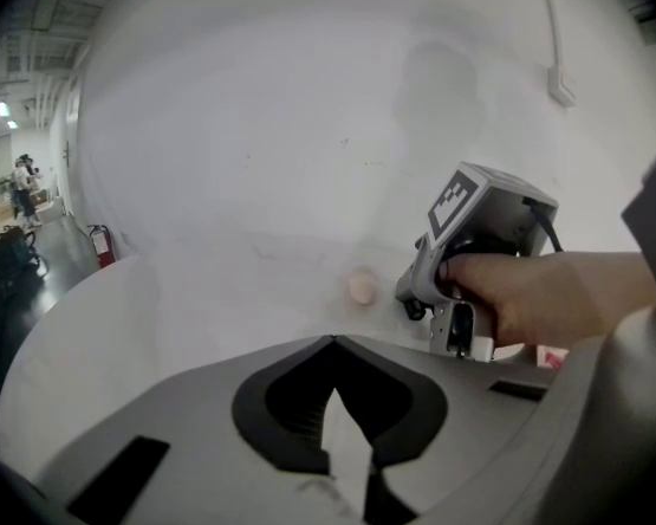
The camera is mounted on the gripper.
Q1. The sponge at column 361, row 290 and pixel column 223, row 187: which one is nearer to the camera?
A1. the sponge at column 361, row 290

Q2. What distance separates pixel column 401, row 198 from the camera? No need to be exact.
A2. 36 centimeters

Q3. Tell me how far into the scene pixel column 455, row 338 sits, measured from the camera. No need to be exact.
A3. 10 centimeters

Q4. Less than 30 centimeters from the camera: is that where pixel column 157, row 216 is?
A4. no

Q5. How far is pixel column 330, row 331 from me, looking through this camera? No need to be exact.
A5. 19 centimeters

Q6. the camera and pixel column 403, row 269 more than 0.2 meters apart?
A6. yes

